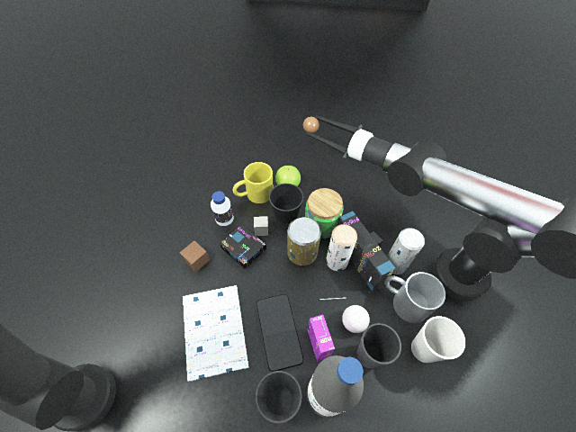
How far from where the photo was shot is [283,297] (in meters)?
0.763

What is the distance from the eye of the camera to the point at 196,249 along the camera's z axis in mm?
787

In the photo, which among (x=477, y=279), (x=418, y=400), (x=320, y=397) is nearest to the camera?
(x=320, y=397)

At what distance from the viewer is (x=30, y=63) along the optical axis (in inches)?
49.30

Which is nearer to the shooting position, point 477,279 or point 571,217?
point 571,217

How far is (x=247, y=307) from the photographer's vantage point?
758 millimetres

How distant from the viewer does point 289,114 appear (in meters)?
1.109

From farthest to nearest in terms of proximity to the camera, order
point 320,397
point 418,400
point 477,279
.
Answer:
point 477,279 > point 418,400 > point 320,397

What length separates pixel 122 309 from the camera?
2.475 ft

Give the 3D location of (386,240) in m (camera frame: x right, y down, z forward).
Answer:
(0.249, 0.063, 0.854)

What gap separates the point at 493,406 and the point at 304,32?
4.503 feet

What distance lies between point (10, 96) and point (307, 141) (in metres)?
1.025

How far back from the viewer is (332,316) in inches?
29.48

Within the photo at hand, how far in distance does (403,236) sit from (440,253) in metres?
0.193

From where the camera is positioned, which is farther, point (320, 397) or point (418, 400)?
point (418, 400)

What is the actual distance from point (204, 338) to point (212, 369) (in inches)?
2.52

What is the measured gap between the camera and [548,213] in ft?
1.769

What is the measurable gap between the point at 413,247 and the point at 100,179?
84.8 centimetres

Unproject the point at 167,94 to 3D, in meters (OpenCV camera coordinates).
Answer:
(-0.413, -0.416, 1.159)

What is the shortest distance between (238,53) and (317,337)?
1.105 m

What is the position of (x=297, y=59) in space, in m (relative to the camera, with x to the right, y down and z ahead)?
(0.036, -0.590, 1.277)

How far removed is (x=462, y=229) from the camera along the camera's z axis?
0.875 meters

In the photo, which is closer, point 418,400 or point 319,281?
point 418,400
